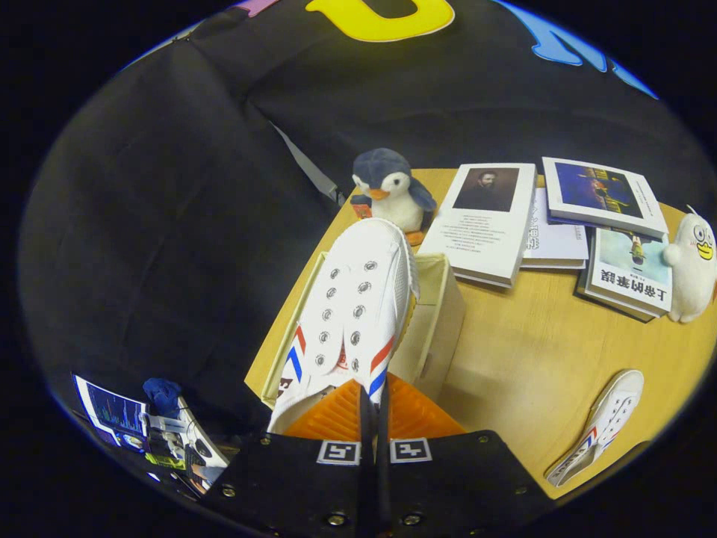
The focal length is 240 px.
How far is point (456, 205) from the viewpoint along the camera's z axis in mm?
416

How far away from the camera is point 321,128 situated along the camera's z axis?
72.4 cm

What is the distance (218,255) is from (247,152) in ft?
1.507

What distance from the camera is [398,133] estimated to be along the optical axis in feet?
2.002

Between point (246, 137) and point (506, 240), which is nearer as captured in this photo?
point (506, 240)

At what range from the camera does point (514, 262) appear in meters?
0.285

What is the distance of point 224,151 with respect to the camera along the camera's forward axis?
2.299 feet

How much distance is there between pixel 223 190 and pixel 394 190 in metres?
0.693

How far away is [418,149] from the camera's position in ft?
2.080

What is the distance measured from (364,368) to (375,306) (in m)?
0.041

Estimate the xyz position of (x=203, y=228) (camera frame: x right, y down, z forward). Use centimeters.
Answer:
(-56.2, -17.3, 75.0)

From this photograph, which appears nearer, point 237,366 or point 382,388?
point 382,388

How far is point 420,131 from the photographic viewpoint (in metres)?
0.564

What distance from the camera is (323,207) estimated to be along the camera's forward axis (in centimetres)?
114.3

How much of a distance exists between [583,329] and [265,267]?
1058 mm

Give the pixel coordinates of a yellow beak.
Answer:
[705, 253]

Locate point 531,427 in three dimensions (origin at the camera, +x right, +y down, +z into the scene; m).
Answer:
(0.251, 0.267, 0.216)

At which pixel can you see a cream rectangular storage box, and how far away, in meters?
[438, 314], 0.232 meters

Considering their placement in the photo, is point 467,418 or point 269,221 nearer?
point 467,418
